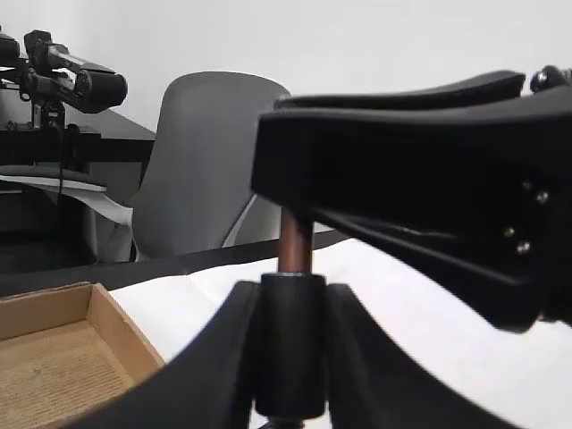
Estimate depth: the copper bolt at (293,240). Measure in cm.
Somewhere near 11.6 centimeters.
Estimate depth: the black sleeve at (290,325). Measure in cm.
Somewhere near 10.6 centimeters.
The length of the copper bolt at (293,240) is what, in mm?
It's about 14 millimeters long.
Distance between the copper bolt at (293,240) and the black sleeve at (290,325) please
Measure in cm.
Straight line: 2.2 centimeters.
